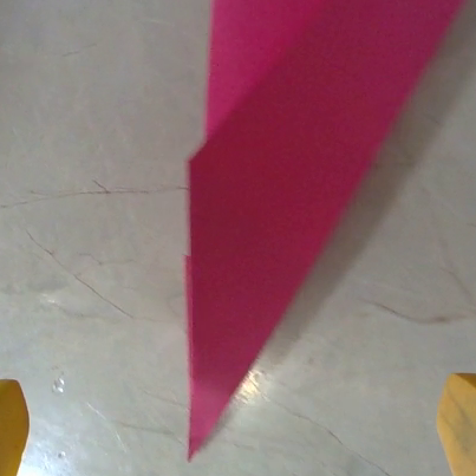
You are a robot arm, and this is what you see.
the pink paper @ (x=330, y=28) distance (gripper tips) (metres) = 0.092
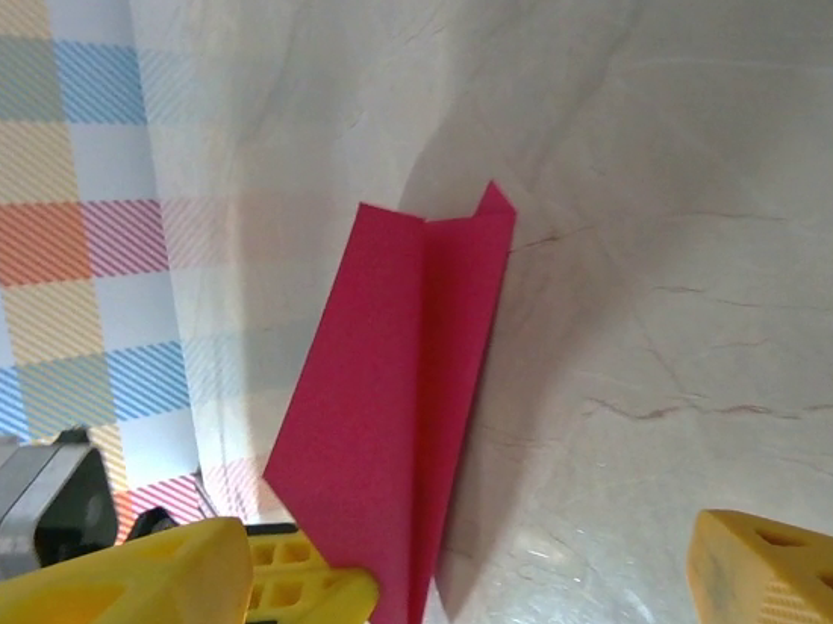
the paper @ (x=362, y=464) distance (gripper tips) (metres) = 0.107
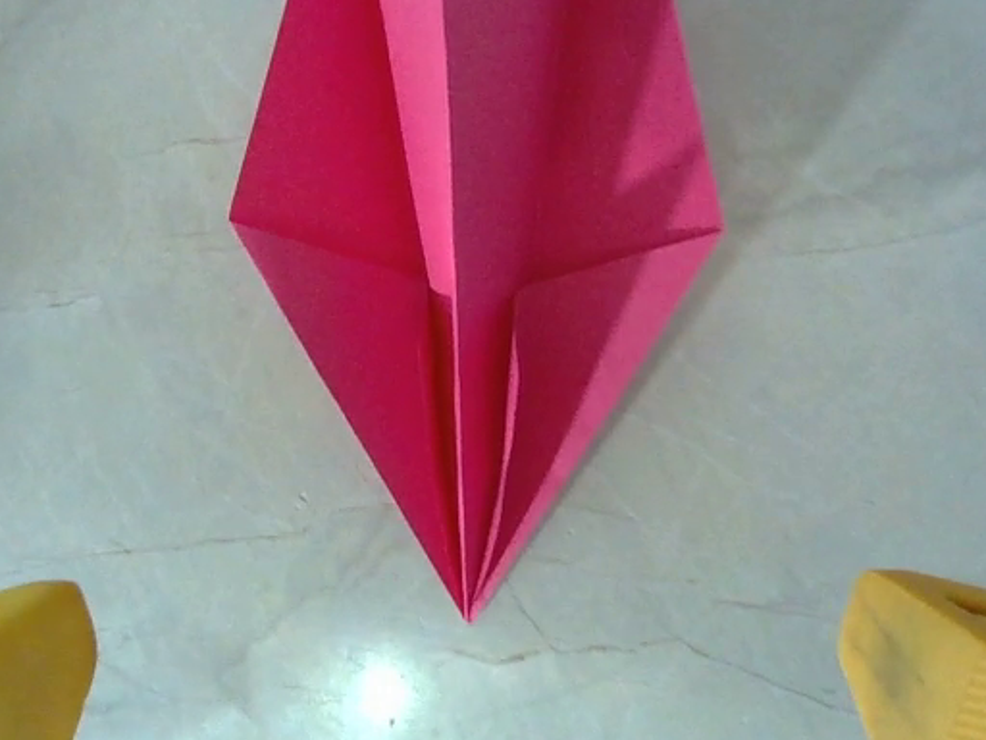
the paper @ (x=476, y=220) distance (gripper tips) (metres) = 0.107
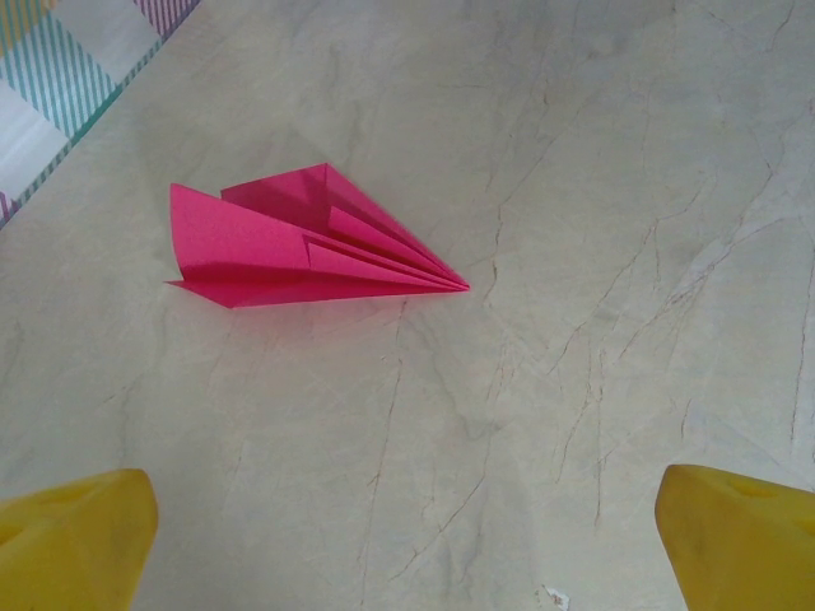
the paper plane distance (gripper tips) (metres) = 0.224
